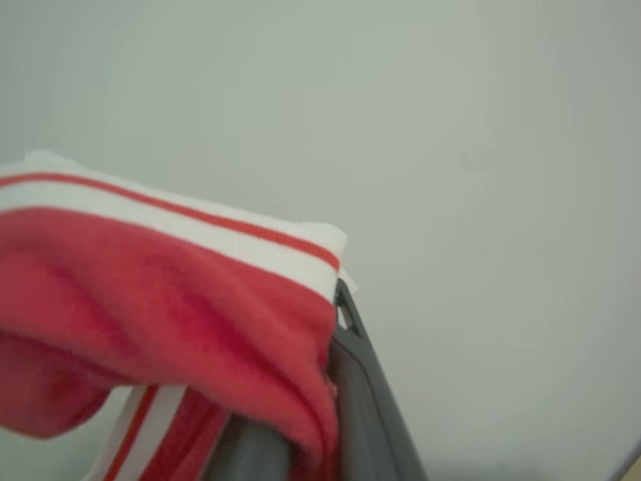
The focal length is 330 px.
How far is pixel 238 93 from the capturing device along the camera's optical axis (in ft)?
1.19

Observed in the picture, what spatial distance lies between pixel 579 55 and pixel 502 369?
0.44 m

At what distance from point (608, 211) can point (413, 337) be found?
12.46 inches

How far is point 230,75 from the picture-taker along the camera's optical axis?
358 mm

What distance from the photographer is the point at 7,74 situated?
12.95 inches

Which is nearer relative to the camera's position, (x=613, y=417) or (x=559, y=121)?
(x=559, y=121)

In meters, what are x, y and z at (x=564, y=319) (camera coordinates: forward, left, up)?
(0.471, -0.369, -0.119)

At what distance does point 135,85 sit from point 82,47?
60 mm

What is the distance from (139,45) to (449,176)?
0.37m

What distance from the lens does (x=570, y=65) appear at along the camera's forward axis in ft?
1.29

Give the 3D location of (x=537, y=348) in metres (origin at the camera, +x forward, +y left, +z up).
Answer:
(0.484, -0.337, -0.168)

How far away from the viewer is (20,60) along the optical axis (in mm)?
328

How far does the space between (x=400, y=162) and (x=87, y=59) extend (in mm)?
355

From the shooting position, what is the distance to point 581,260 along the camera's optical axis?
17.68 inches

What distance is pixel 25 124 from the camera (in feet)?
1.12

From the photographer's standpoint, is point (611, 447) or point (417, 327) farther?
point (611, 447)

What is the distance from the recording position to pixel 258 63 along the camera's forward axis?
358 millimetres

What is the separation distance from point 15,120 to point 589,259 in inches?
28.78

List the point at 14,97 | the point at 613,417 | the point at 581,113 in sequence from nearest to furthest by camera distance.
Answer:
the point at 14,97 → the point at 581,113 → the point at 613,417

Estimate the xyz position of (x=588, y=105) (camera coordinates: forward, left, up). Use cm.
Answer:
(40.6, -33.8, 17.2)

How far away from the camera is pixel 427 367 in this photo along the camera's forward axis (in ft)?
1.59

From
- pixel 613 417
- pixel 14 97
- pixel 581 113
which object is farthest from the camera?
pixel 613 417

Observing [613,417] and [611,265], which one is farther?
[613,417]
